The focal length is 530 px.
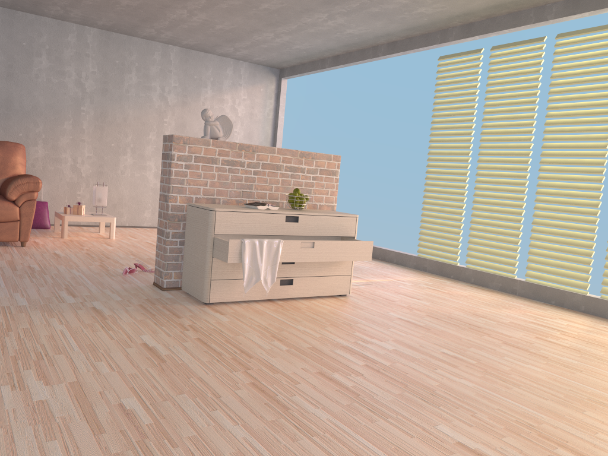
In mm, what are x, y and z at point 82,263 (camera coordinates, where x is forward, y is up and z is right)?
(4297, -288, -1810)

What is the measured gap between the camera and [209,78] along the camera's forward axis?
740cm

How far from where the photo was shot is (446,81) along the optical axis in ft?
17.5

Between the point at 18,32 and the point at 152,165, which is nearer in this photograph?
the point at 18,32

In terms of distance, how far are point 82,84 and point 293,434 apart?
19.7 ft

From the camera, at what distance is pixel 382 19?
5197 mm

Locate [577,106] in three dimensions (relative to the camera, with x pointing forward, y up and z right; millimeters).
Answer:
(4198, 968, 2180)

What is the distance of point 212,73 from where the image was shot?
741 centimetres

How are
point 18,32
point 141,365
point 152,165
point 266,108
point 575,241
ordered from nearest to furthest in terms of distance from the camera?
point 141,365, point 575,241, point 18,32, point 152,165, point 266,108

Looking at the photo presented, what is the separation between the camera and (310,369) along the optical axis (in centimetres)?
234

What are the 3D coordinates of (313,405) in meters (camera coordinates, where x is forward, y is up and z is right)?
(1.96, -0.66, 0.03)

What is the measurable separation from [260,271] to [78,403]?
151 centimetres

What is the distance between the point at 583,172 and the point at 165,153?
3.19 metres

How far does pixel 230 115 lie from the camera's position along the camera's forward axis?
25.1 ft

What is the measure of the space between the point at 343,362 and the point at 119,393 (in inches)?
40.0

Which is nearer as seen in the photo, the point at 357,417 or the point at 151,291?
the point at 357,417

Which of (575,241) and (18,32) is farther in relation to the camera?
(18,32)

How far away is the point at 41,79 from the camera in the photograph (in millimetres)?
6253

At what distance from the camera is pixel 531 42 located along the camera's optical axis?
4540mm

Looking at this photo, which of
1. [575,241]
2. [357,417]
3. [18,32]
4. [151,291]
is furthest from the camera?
[18,32]

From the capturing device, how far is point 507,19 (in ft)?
15.5

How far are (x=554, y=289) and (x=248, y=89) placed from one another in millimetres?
5155

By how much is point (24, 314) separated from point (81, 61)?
15.2ft
